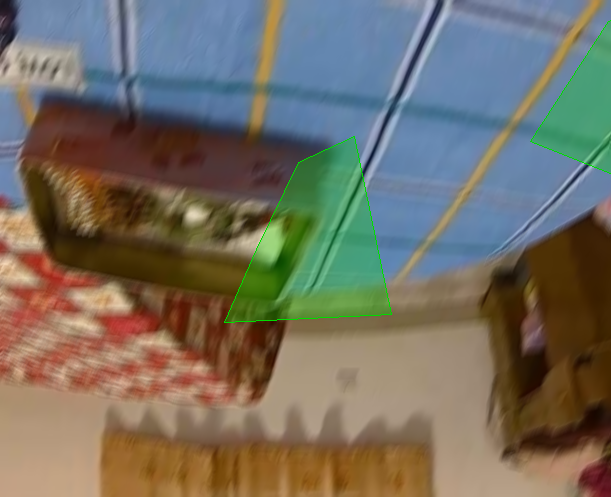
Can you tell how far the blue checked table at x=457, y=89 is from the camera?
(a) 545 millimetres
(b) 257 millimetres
b

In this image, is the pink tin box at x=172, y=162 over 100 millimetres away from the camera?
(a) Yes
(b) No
a

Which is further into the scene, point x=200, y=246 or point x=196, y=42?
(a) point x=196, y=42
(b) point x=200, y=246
b

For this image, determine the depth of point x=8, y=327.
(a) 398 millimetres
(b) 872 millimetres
b

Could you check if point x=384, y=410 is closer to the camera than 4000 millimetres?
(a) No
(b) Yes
b

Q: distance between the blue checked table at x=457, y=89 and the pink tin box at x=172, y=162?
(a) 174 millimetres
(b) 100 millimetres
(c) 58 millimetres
a

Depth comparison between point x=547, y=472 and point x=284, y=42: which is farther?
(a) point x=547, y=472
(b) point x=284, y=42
a

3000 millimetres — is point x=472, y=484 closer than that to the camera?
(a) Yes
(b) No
a

